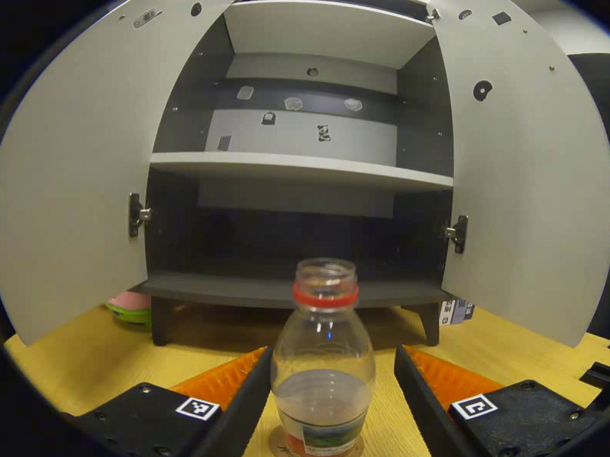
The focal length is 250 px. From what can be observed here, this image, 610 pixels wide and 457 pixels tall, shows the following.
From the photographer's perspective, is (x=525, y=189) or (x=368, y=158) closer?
(x=525, y=189)

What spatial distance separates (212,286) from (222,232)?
0.771 feet

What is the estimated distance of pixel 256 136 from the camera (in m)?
0.572

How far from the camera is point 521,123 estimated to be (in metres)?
0.187

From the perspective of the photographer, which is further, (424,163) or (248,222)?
(248,222)

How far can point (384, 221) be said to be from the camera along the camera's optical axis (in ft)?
1.941

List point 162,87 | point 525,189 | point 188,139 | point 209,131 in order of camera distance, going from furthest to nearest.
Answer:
1. point 209,131
2. point 188,139
3. point 162,87
4. point 525,189

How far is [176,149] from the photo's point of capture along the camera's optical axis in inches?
15.69

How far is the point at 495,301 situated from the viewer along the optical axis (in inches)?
9.25

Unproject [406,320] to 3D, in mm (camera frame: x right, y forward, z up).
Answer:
(223, 483, -239)

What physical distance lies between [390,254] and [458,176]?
30.6 centimetres

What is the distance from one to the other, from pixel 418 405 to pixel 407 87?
70.8 centimetres

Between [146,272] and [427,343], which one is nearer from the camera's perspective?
[146,272]

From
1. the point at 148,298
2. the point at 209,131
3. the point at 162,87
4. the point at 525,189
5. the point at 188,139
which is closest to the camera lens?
the point at 525,189

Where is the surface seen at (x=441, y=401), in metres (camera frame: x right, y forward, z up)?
(0.057, 0.069, -0.088)

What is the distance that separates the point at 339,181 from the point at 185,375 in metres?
0.460

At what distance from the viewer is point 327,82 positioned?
0.562 metres

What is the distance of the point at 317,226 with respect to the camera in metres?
0.583

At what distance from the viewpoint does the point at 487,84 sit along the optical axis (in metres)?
0.229

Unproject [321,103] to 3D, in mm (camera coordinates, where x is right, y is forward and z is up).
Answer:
(32, 570, 376)

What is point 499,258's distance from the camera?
0.240 meters

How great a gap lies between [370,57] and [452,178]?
19.79 inches

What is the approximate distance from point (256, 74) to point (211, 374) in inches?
28.56
